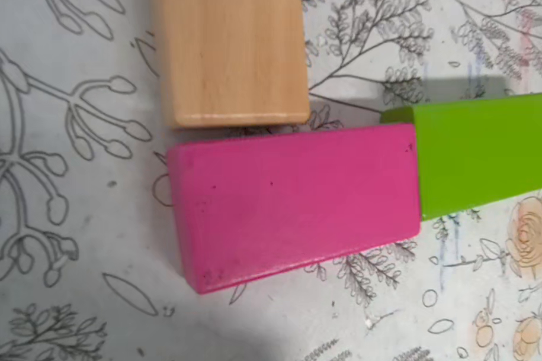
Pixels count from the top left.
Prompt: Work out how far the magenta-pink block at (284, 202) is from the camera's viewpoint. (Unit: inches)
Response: Approx. 3.4 in

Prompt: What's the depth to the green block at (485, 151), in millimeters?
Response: Approx. 119 mm

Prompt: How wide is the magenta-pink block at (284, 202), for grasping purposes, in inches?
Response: Approx. 1.1 in

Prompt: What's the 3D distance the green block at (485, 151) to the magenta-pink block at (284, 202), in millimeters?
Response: Approx. 67 mm

